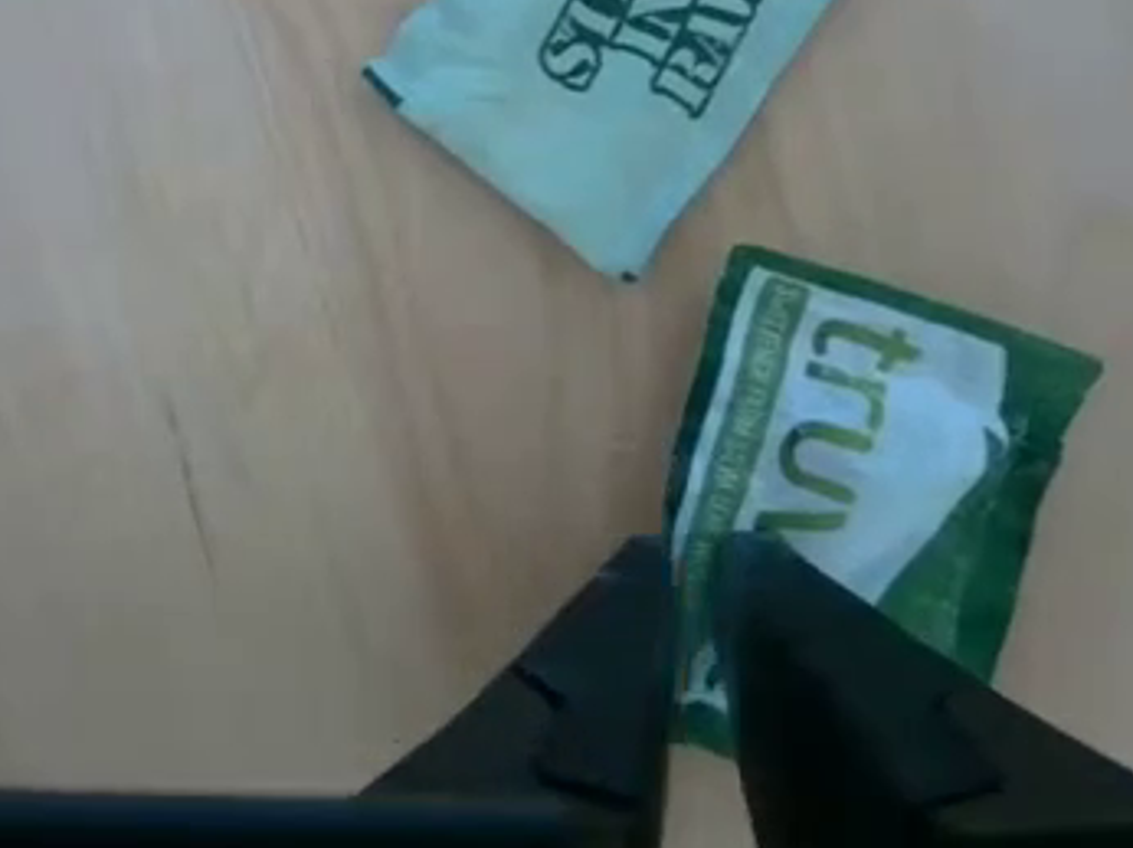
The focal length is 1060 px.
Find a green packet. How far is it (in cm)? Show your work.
Position in the image: (879, 407)
Endpoints: (673, 475), (1017, 590)
Size in the image = √((1017 - 673)² + (590 - 475)²) = 363 px
True size ≈ 3.0 cm
Distance = focal length × true size / size in the image = 1060 × 3.0 / 363 = 8.8 cm
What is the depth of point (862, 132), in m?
0.086
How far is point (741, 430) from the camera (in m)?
0.085
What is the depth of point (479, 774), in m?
0.060
